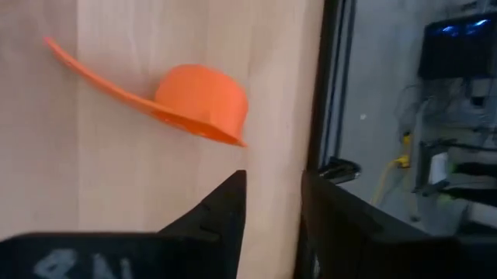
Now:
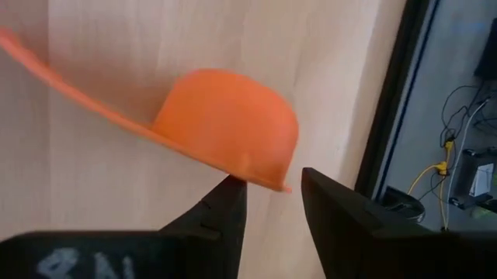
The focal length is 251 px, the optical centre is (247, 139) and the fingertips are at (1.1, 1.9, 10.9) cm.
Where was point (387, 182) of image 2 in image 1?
[329, 153]
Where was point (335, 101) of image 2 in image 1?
[280, 89]
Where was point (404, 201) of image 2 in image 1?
[344, 165]
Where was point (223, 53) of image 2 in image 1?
[195, 54]
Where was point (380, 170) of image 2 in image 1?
[321, 143]
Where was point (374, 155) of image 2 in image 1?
[316, 132]
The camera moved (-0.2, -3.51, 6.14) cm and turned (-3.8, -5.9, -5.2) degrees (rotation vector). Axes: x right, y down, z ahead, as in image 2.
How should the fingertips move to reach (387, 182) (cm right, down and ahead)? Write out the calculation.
Same point in image 1: (329, 153)
Lens distortion: small
Corrected for the turn = (329, 153) rotated by (3.8, 5.9, 5.2) degrees = (357, 145)
Shift in y = 145 - 182 = -37 px
Pixels from centre = 145 - 139 = 6 px
Depth = (focal length * move down - pixels from centre * move ahead) / shift = (251 * (-3.51) - 6 * 6.14) / (-37) = (-881.01 - 36.84) / (-37) = -917.85 / (-37) = 24.8 cm
Right of the camera = (x - centre x) * depth / focal length = (387 - 247) * 24.8 / 251 = 13.8 cm
Down from the camera = (y - centre y) * depth / focal length = (182 - 139) * 24.8 / 251 = 4.2 cm
Offset = (right, down, depth) - fingertips = (13.8, 4.2, 24.8) - (1.1, 1.9, 10.9) = (12.7, 2.3, 13.9) cm
Between the fingers? no
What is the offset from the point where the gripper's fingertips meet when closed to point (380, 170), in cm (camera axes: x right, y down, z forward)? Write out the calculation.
Same point in image 1: (321, 143)
Lens distortion: small
Corrected for the turn = (321, 143) rotated by (3.8, 5.9, 5.2) degrees = (350, 134)
Shift in y = 134 - 170 = -36 px
Pixels from centre = 134 - 139 = -5 px
Depth = (focal length * move down - pixels from centre * move ahead) / shift = (251 * (-3.51) - (-5) * 6.14) / (-36) = (-881.01 - (-30.7)) / (-36) = -850.31 / (-36) = 23.6 cm
Right of the camera = (x - centre x) * depth / focal length = (380 - 247) * 23.6 / 251 = 12.5 cm
Down from the camera = (y - centre y) * depth / focal length = (170 - 139) * 23.6 / 251 = 2.9 cm
Offset = (right, down, depth) - fingertips = (12.5, 2.9, 23.6) - (1.1, 1.9, 10.9) = (11.4, 1.0, 12.7) cm
Between the fingers? no
